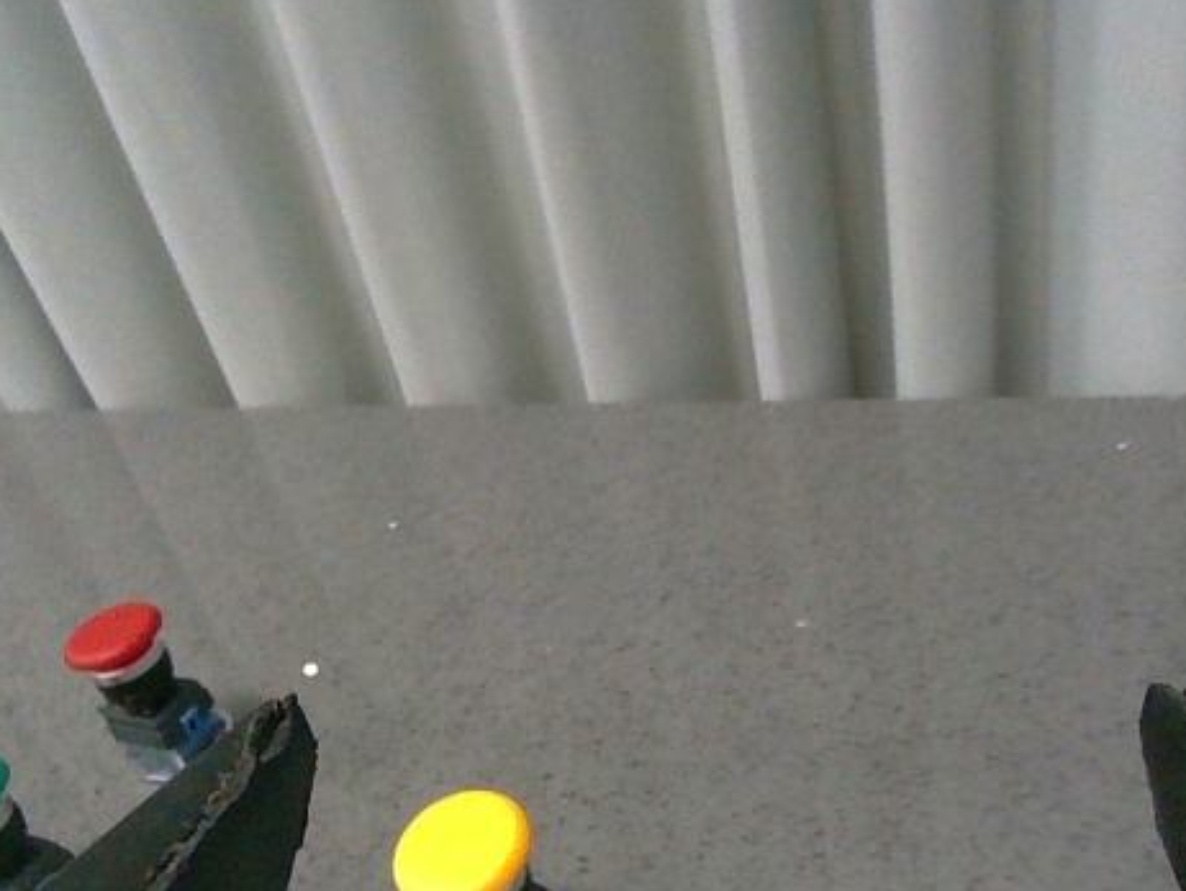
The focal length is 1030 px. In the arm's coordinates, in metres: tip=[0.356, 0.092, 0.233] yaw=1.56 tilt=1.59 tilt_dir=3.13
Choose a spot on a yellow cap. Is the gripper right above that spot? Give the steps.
Yellow cap: at (463, 853)
Where the gripper would land: below the image
Error right in the image ≈ -0.078 m
Error up in the image ≈ 0.114 m
Image right, in the arm's axes = (cos(yaw), sin(yaw)) = (cos(1.56), sin(1.56)) = (0.011, 1.000)
Image up, in the arm's axes = (-sin(yaw), cos(yaw)) = (-1.000, 0.011)
Move = error right · image right + error up · image up = -0.078 · (0.011, 1.000) + 0.114 · (-1.000, 0.011) = (-0.115, -0.077) m
Target = tip + move = (0.356, 0.092) + (-0.115, -0.077) = (0.241, 0.015) m
Length of the move = √((-0.115)² + (-0.077)²) = 0.138 m
Lined up (within 0.02 m)? 0.138 ≥ 0.02, so no
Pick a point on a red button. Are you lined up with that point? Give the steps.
Red button: at (114, 635)
Where the gripper would land: below the image
Error right in the image ≈ -0.240 m
Error up in the image ≈ 0.248 m
Image right, in the arm's axes = (cos(yaw), sin(yaw)) = (cos(1.56), sin(1.56)) = (0.011, 1.000)
Image up, in the arm's axes = (-sin(yaw), cos(yaw)) = (-1.000, 0.011)
Move = error right · image right + error up · image up = -0.240 · (0.011, 1.000) + 0.248 · (-1.000, 0.011) = (-0.251, -0.237) m
Target = tip + move = (0.356, 0.092) + (-0.251, -0.237) = (0.105, -0.145) m
Length of the move = √((-0.251)² + (-0.237)²) = 0.345 m
Lined up (within 0.02 m)? 0.345 ≥ 0.02, so no
